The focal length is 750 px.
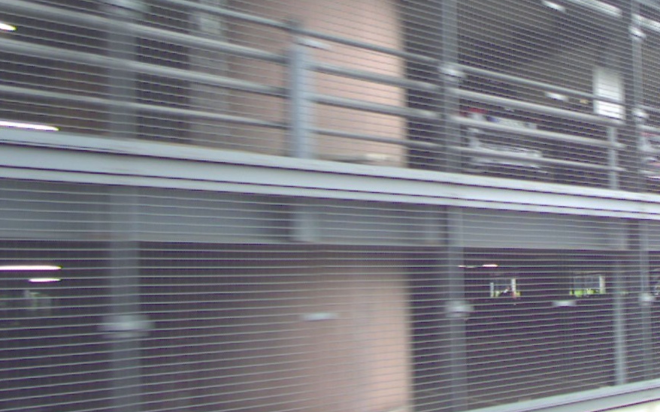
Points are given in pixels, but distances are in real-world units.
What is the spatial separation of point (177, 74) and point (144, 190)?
0.73m

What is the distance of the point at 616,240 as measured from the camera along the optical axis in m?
7.31

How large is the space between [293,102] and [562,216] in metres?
2.86

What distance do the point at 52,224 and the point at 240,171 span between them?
3.65ft

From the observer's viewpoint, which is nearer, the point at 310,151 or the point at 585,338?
the point at 310,151

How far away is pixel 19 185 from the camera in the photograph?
14.6 feet

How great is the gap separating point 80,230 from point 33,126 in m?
0.60

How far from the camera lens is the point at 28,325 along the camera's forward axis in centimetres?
412

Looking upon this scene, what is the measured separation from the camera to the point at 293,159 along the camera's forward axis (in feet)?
16.5

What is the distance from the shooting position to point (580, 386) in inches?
451

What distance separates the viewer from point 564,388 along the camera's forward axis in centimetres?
1137

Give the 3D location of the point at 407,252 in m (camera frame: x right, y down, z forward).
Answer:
(0.72, 0.42, 6.88)

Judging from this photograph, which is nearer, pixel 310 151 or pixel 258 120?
pixel 258 120

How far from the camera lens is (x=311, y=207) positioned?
5567mm

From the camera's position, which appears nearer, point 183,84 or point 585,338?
point 183,84

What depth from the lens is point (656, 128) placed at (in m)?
7.26

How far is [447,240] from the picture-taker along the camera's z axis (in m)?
5.81

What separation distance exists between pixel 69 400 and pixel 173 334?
657cm

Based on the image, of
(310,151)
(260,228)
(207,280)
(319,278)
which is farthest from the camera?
(207,280)

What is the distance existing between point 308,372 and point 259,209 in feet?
4.98

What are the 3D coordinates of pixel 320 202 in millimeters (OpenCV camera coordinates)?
(-58, -16, 5573)

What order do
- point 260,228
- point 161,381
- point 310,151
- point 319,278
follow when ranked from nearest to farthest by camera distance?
point 260,228 → point 310,151 → point 319,278 → point 161,381

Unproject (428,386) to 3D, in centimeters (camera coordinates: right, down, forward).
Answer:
(162, 289, 1210)
